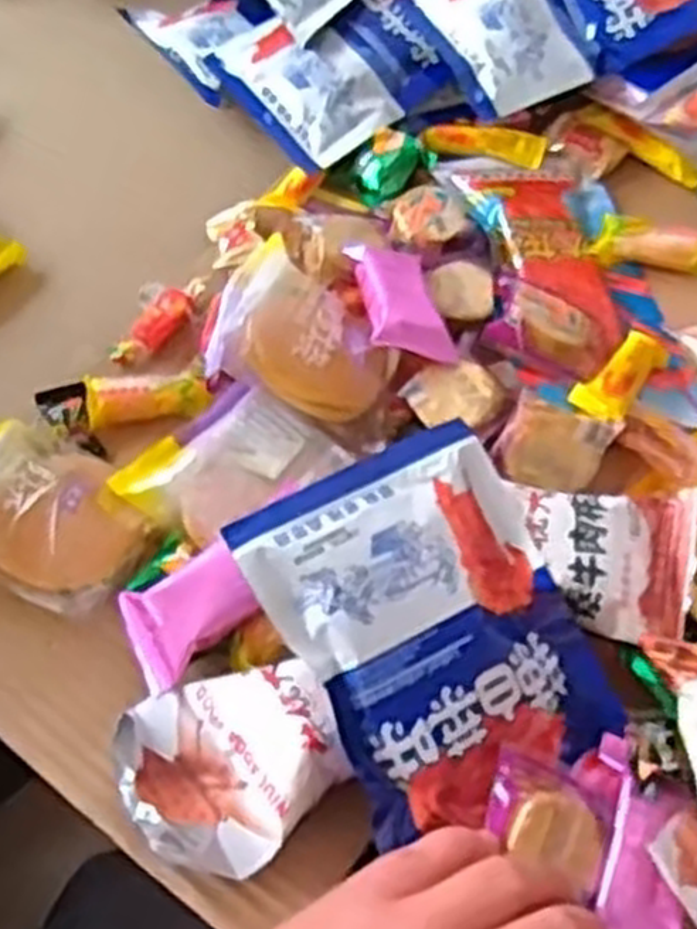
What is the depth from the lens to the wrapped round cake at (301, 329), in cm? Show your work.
Edge pixels: (221, 292), (393, 379)
Actual size parallel to the image plane ≈ 9.4 cm
Apparent size = sqrt((393 - 221)^2 + (379 - 292)^2) = 193 px
Focal length ≈ 1070 px
Distance from the camera = focal length * actual size / apparent size = 1070 * 9.4 / 193 = 52.1 cm
